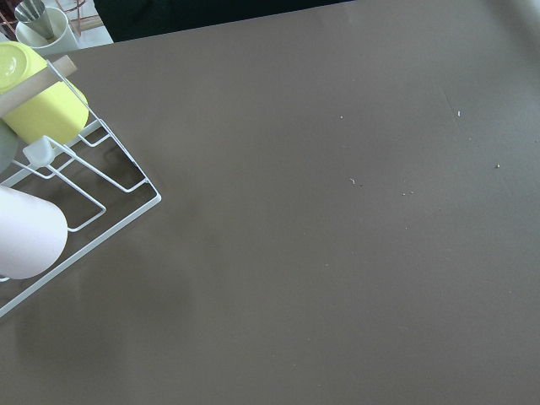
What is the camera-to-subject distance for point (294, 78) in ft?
1.679

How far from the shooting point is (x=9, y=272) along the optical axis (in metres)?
0.331

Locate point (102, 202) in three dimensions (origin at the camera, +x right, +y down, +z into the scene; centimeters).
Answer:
(-19.5, -0.3, 45.7)

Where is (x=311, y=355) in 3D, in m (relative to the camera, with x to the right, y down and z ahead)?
(0.042, 0.155, 0.404)

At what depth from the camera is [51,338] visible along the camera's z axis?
0.411m

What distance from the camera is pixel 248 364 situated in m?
0.401

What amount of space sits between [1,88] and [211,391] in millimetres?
336

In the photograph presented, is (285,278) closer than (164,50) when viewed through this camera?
Yes

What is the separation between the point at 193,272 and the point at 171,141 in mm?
165

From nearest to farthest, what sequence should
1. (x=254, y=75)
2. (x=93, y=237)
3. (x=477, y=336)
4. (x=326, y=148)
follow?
(x=477, y=336), (x=93, y=237), (x=326, y=148), (x=254, y=75)

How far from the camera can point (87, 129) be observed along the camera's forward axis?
1.561 ft

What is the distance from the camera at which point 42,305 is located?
422 millimetres

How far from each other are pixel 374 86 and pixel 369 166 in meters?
0.114

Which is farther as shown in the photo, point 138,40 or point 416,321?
point 138,40

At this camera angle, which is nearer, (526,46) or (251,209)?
(251,209)

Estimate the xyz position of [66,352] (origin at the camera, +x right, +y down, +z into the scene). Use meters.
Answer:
(-0.212, 0.153, 0.407)

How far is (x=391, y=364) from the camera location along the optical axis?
1.312 feet

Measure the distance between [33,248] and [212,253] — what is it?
0.174 meters

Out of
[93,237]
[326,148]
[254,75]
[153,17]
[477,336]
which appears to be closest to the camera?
[477,336]

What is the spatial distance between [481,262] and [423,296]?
0.077 m

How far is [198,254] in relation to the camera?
0.438 m

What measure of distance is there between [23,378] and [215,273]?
220 mm

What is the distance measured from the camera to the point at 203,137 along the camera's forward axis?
1.592 feet
